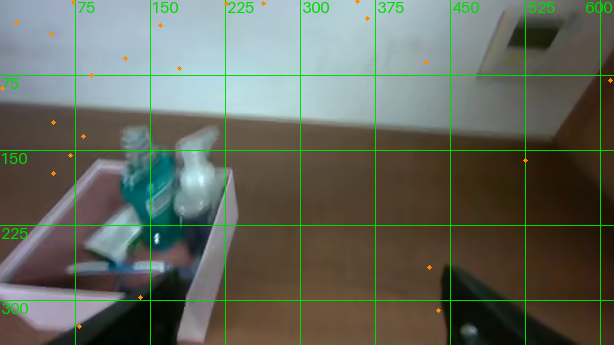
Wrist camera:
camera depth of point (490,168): 62cm
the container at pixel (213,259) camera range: 36cm
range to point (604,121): 60cm
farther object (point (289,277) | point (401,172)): Point (401,172)
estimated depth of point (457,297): 9cm
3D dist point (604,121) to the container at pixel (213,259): 76cm
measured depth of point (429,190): 56cm
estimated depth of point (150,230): 41cm
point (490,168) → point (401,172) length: 19cm
